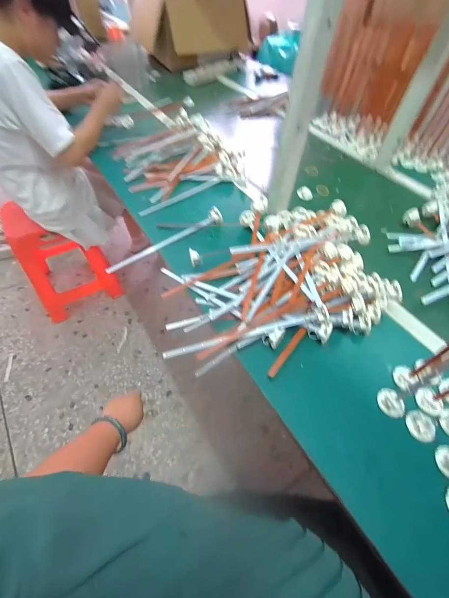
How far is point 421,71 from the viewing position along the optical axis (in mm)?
668

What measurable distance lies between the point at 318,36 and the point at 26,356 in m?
1.45

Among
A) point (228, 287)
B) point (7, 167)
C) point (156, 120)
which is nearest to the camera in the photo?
point (228, 287)

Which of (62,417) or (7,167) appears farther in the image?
(62,417)

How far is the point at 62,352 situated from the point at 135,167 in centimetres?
89.1

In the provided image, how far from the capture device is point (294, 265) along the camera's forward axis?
22.95 inches

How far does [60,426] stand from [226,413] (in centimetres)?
62.8

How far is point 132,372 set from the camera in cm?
119.4

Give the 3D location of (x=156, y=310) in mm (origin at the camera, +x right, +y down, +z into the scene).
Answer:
(-342, 58, 1407)

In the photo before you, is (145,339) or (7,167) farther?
(145,339)

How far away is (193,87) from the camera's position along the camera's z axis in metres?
1.24

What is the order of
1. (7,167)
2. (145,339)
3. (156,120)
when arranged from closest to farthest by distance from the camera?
(7,167) → (156,120) → (145,339)

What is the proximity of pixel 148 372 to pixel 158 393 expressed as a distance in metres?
0.11

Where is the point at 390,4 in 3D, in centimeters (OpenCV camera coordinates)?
(85.6, -151.5, 143.1)

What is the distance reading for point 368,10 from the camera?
60.89 inches

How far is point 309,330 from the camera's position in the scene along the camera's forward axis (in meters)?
0.49

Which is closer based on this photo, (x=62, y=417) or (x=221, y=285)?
(x=221, y=285)

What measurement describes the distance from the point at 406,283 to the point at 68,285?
1600mm

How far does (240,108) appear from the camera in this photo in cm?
108.0

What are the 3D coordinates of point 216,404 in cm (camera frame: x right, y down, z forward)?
(-3.1, 42.6, 112.4)

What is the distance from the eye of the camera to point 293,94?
0.50m

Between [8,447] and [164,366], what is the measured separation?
23.91 inches

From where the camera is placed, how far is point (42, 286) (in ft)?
3.90
